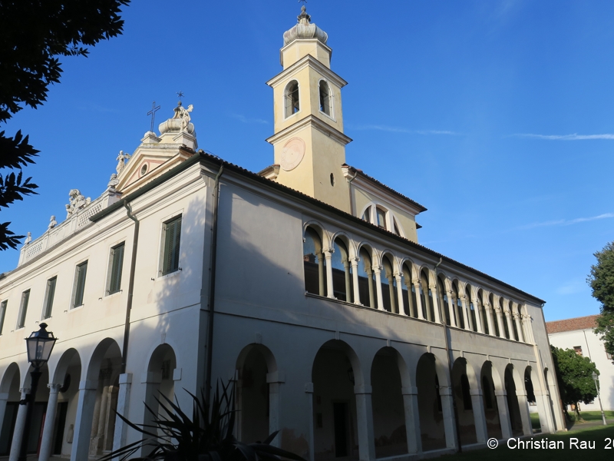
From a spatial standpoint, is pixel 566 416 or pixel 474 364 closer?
pixel 474 364

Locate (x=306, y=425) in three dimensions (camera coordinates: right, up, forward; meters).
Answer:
(-0.01, -4.69, 11.63)

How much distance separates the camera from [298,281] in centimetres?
1287

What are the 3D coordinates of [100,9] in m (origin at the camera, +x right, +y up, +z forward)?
(-2.69, 2.87, 6.24)

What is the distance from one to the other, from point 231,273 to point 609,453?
41.7 feet

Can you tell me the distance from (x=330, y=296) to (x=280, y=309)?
6.93 ft

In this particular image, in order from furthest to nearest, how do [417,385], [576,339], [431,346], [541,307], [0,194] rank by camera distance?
[576,339]
[541,307]
[417,385]
[431,346]
[0,194]

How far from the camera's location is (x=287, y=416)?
11.3 meters

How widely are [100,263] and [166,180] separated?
4017 mm

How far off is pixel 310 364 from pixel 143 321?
432 centimetres

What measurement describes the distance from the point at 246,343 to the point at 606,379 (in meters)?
51.3

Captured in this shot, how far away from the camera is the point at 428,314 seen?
59.8 feet

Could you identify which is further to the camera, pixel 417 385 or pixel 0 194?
pixel 417 385

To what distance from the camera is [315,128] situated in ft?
63.8

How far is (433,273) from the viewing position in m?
19.1

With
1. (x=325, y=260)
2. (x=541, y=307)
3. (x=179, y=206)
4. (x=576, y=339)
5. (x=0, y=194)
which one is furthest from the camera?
(x=576, y=339)

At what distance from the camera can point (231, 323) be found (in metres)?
10.8

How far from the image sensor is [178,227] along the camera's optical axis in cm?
1196

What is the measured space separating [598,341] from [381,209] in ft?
132

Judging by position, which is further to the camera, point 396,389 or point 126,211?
point 396,389

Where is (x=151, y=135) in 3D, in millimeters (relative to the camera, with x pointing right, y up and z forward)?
(-6713, 4096, 20759)

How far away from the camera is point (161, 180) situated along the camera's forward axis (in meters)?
12.3

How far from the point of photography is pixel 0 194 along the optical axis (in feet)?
17.9
